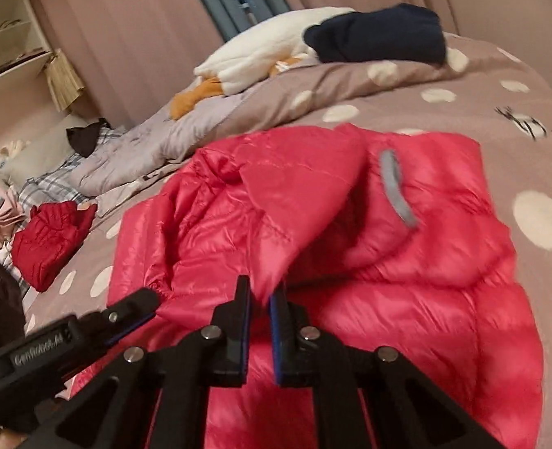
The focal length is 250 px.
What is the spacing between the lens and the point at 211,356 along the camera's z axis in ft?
0.234

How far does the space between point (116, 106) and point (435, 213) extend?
167.8 centimetres

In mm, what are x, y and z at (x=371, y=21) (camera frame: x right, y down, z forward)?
(203, -409, 361)

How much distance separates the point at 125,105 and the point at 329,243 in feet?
5.211

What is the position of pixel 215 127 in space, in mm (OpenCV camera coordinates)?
(-122, -198, 475)

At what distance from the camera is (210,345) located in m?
0.073

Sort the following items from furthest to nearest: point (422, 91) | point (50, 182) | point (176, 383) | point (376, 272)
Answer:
point (50, 182) > point (422, 91) > point (376, 272) > point (176, 383)

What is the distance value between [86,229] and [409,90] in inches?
31.85

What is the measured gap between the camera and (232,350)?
0.075 m

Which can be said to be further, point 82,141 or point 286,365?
point 82,141

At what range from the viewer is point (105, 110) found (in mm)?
1206

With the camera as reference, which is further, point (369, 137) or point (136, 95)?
point (136, 95)

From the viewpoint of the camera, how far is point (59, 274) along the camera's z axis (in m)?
0.442

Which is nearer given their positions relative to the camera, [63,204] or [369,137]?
[369,137]

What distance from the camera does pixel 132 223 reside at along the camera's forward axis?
10.91 inches

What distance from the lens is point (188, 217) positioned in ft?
0.744

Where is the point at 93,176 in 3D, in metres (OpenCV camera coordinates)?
(-0.671, -0.175, 0.734)

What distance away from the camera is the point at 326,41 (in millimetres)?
410

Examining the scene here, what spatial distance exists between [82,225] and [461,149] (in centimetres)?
76.6

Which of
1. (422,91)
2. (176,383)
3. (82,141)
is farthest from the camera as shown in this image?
(82,141)

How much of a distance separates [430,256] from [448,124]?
0.237m

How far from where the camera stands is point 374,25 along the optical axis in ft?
1.177

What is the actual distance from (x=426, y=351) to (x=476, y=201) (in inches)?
4.03
